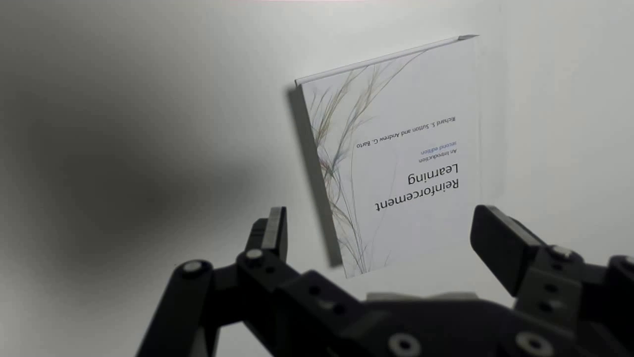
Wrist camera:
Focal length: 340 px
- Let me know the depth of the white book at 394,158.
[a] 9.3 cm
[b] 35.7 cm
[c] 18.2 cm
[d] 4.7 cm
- [b]
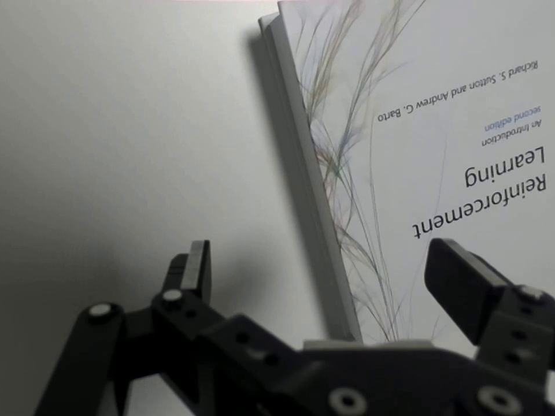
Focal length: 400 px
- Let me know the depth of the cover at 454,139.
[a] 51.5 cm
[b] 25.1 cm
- [b]
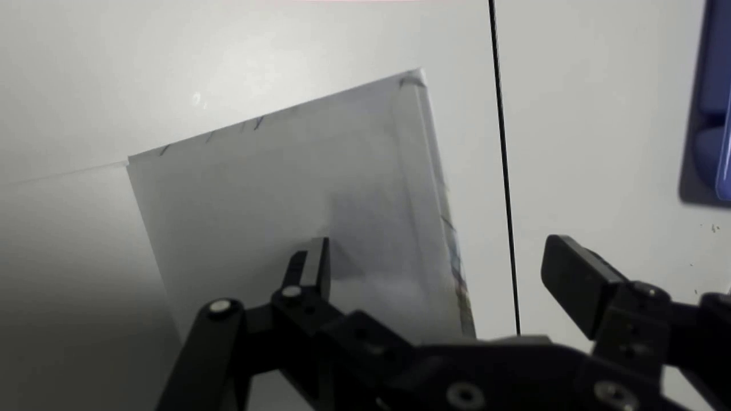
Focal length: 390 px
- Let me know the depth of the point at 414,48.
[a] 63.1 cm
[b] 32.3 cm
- [b]
